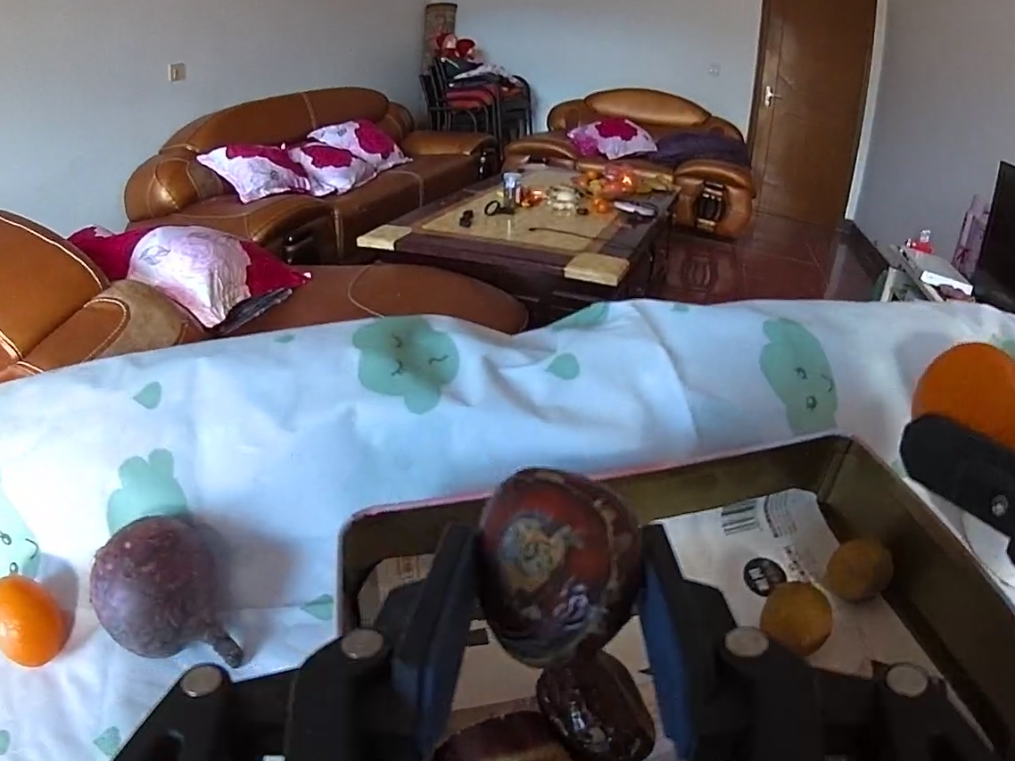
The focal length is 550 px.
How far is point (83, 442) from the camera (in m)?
0.159
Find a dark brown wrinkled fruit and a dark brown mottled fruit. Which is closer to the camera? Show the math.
Dark brown wrinkled fruit: at (150, 583), depth ≈ 13.0 cm
Dark brown mottled fruit: at (561, 556), depth ≈ 9.8 cm
Comparison: 9.8 < 13.0
Closer to the camera: dark brown mottled fruit
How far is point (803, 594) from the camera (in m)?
0.162
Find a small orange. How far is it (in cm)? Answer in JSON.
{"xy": [977, 386], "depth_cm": 11.0}
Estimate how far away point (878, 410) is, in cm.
24.2
